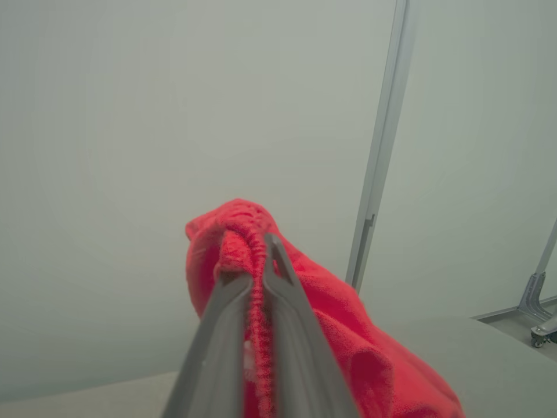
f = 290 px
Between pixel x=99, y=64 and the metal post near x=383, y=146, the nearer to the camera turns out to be pixel x=99, y=64.
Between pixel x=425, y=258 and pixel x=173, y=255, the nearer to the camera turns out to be pixel x=173, y=255.
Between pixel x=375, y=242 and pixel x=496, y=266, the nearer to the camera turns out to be pixel x=375, y=242.
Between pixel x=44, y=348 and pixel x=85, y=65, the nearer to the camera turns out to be pixel x=85, y=65.
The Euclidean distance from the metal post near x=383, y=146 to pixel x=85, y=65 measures 0.626 m.
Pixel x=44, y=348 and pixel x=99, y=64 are 0.514 m apart.
